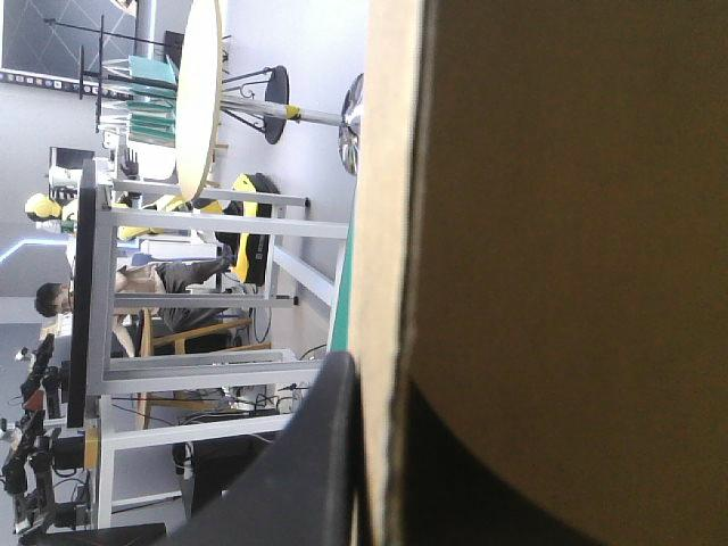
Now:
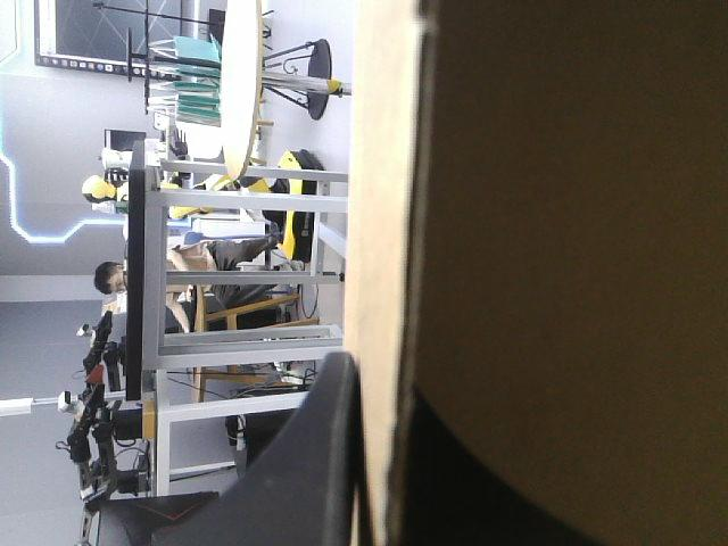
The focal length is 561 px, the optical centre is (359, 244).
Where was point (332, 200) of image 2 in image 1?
[288, 223]
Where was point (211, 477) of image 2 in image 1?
[155, 508]
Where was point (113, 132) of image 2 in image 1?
[59, 150]
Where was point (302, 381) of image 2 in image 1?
[252, 407]
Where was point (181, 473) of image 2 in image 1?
[124, 505]
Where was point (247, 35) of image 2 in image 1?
[207, 53]
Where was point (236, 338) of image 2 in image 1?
[184, 362]
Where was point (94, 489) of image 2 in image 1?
[30, 523]
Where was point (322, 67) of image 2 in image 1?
[279, 93]
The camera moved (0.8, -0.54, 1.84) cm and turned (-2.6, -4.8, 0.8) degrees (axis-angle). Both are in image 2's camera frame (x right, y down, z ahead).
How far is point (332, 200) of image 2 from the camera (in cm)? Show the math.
Match in image 1: (288, 223)
Lens distortion: small
With the camera's turn undone = (288, 223) rotated by (2.6, 4.8, -0.8) degrees = (335, 198)
Parallax in x = 335 − 332 = 3 px, too small to triangulate
Depth ≈ 172.4 cm
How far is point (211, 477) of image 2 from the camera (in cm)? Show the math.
Match in image 1: (155, 508)
Lens distortion: small
With the camera's turn undone = (155, 508) rotated by (2.6, 4.8, -0.8) degrees = (214, 474)
Parallax in x = 214 − 211 = 3 px, too small to triangulate
Depth ≈ 239.9 cm
